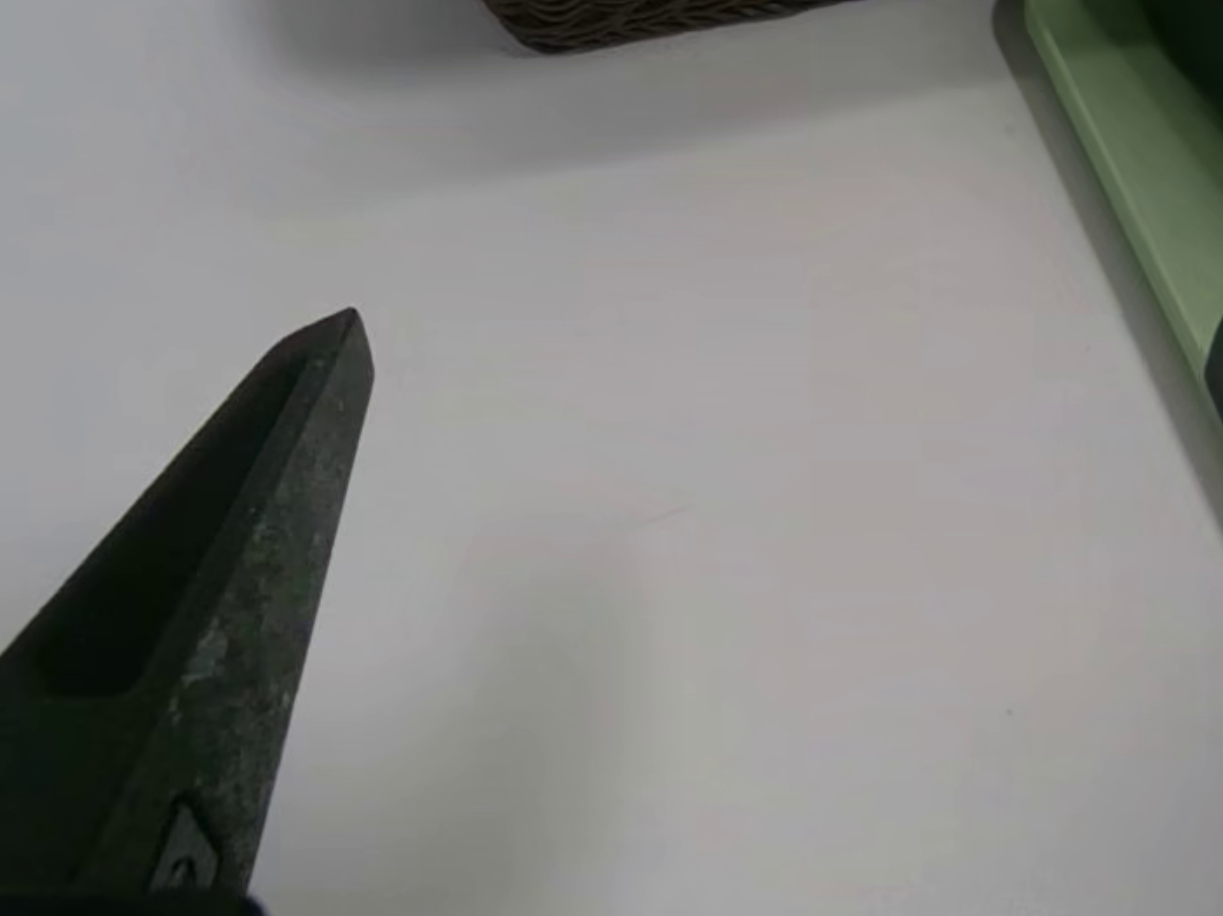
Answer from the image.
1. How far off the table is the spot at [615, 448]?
~0.0 cm
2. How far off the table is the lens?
~27.4 cm
